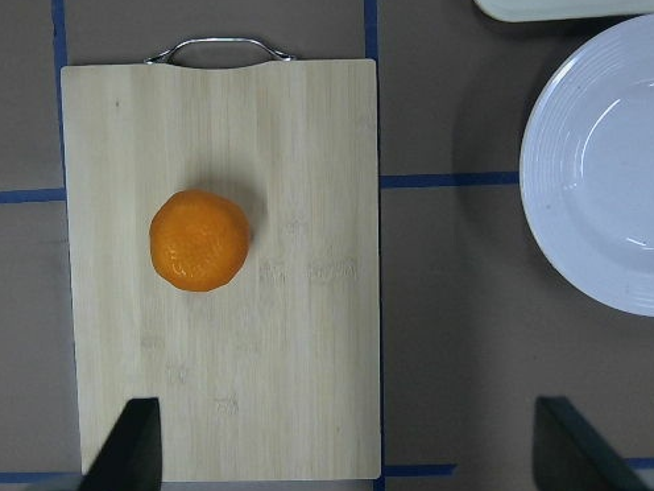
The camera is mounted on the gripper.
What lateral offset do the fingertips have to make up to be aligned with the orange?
left by 78 mm
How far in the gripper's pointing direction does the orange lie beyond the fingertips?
251 mm
